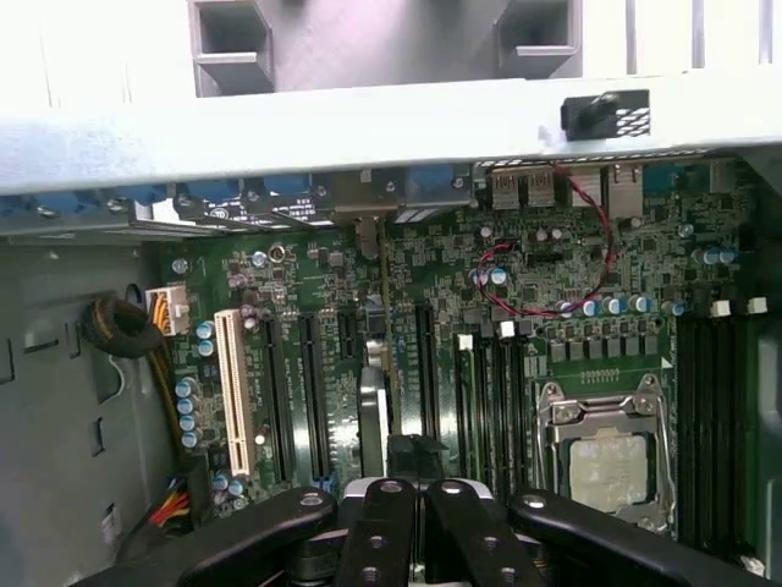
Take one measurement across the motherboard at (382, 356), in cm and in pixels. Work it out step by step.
True size ~ 27.5 cm
Edge pixels: (175, 363), (679, 347)
Size in the image = sqrt((679 - 175)**2 + (363 - 347)**2) = 504 px
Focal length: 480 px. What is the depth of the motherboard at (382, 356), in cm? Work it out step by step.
Distance = focal length * true size / size in the image = 480 * 27.5 / 504 = 26.2 cm
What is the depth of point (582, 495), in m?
0.264
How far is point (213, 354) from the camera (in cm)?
25.2
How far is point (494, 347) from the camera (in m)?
0.258
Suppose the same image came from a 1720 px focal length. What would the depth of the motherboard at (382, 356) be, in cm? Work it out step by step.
Distance = focal length * true size / size in the image = 1720 * 27.5 / 504 = 93.8 cm
